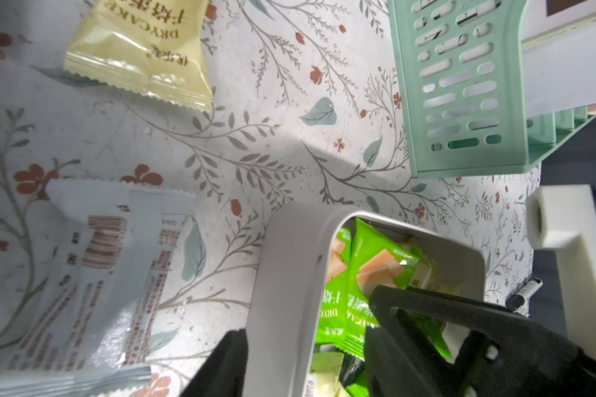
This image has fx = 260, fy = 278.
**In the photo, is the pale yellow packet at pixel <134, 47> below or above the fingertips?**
above

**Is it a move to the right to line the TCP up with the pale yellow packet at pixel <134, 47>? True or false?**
false

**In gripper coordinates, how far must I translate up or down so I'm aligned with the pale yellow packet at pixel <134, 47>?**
up: 0.092 m

